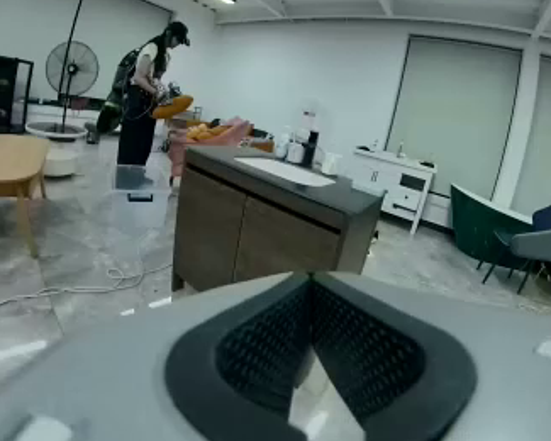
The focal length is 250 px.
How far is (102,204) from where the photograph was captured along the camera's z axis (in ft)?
6.366

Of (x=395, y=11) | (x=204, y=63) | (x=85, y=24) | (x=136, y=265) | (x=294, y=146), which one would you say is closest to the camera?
(x=294, y=146)

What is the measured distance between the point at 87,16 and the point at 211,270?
4641 mm

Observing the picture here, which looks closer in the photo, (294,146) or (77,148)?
(294,146)

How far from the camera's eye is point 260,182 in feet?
2.798

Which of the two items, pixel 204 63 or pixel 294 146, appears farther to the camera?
pixel 204 63

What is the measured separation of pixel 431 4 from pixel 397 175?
2369mm

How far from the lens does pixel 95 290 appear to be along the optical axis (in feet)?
3.842

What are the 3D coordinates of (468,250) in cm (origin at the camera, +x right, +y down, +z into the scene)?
(207.0, 43.4, 240.3)

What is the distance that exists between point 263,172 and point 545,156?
3609 millimetres

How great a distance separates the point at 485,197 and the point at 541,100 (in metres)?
1.485

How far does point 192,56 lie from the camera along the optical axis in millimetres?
4437

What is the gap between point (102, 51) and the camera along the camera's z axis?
3.319m

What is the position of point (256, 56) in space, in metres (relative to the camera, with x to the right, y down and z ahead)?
(-0.415, -2.968, 4.064)

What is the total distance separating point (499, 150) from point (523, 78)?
97.9 centimetres

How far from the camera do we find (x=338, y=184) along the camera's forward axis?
98.0 centimetres

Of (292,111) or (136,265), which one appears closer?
(136,265)

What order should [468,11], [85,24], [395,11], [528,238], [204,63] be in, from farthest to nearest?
[204,63] → [85,24] → [395,11] → [468,11] → [528,238]

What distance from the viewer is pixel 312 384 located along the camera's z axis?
1000 millimetres

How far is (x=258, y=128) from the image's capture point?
4324 mm

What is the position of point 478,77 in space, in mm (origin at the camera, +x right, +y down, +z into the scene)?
(2663, -1731, 2340)

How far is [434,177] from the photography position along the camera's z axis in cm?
300.9

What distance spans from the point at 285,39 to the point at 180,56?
219.6 cm
